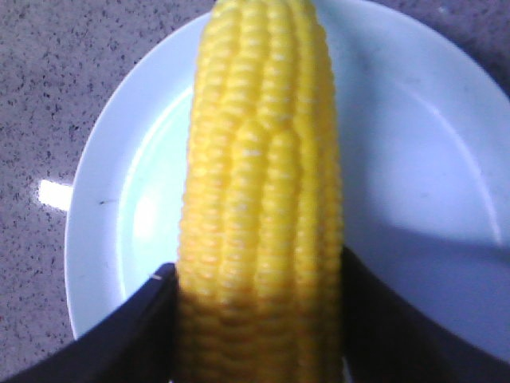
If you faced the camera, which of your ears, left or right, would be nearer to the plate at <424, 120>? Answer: Left.
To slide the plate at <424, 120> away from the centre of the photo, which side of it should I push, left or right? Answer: Left.
